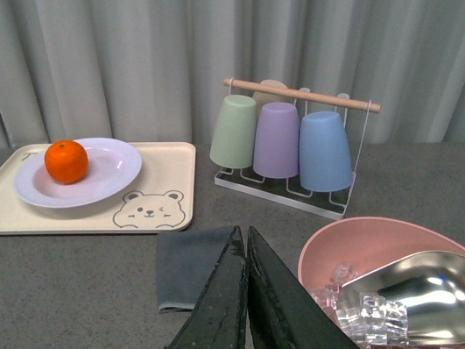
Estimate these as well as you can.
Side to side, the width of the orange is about 7.3 centimeters.
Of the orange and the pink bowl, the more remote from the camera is the orange.
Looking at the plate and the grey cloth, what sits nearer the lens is the grey cloth.
